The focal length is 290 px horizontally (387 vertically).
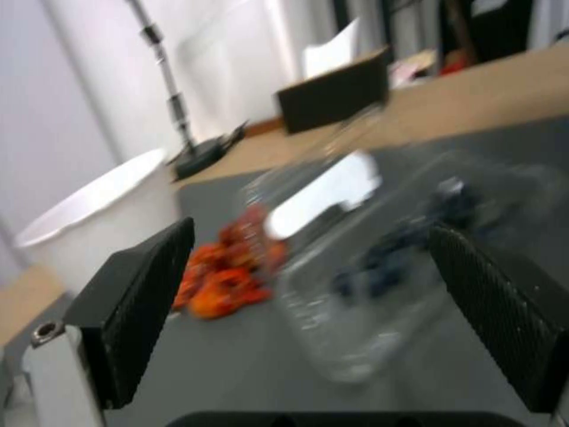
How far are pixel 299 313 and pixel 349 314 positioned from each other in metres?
0.044

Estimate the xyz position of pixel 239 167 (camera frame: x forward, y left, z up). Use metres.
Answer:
(0.615, 0.093, 0.077)

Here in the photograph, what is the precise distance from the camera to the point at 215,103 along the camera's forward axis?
0.865 metres

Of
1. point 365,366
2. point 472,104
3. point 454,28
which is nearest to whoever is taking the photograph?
point 365,366

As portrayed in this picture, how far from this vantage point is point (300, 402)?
189mm

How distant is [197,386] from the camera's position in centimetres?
23.0

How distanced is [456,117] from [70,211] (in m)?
0.639

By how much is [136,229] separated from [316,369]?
320mm

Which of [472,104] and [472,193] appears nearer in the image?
[472,193]

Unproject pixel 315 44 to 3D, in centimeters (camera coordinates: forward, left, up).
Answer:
(77.6, -8.7, 34.8)

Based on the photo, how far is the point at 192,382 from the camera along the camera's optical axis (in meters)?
0.235

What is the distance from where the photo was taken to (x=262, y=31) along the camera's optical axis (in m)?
0.661

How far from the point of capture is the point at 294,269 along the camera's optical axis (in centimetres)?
28.9

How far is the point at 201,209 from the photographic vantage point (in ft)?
1.703

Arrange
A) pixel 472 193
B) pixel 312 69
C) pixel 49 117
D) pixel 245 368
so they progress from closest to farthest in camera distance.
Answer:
1. pixel 245 368
2. pixel 472 193
3. pixel 312 69
4. pixel 49 117

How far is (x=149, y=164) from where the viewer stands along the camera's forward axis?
55.1cm

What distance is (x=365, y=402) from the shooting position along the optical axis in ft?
0.570

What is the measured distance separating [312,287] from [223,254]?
0.114m

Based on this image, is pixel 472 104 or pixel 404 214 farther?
pixel 472 104

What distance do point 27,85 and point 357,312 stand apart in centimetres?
124.0

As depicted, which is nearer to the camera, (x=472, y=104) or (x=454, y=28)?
(x=472, y=104)

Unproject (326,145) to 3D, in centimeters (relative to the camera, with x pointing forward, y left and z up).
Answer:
(51.4, -7.7, 9.3)

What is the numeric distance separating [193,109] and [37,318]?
60.7cm
